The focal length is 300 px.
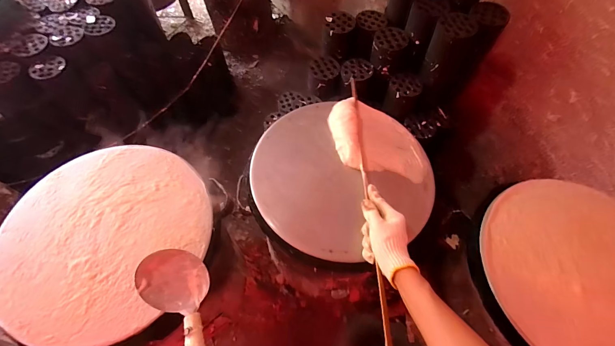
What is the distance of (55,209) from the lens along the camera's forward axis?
57.4 centimetres

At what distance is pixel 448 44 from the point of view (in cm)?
75.8

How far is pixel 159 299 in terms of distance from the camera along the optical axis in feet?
1.374

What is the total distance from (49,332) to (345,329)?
101.1 cm

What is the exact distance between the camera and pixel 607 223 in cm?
57.8

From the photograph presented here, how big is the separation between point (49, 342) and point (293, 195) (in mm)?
456

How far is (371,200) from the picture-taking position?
532 mm

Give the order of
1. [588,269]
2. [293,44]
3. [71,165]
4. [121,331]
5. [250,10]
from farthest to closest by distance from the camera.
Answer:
[293,44]
[250,10]
[71,165]
[588,269]
[121,331]

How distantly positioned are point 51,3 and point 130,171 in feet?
2.943

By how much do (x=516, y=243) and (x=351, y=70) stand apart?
2.073ft

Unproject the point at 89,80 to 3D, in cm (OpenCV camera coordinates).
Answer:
(-71.1, -30.2, 97.3)

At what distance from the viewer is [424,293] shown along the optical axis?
395 mm

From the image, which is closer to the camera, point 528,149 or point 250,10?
point 528,149

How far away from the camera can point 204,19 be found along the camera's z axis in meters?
2.047

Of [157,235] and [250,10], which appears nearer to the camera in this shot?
[157,235]

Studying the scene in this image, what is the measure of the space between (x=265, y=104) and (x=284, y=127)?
114.6cm

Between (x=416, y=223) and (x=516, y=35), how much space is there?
31.86 inches

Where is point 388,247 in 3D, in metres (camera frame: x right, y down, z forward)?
(0.121, 0.111, 0.448)

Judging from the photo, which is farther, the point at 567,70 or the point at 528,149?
the point at 528,149

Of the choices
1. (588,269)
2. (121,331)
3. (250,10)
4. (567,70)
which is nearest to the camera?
(121,331)

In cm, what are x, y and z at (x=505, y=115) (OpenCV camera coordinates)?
(73.7, -21.4, 111.2)

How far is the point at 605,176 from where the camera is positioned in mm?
932

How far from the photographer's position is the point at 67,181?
60.3cm
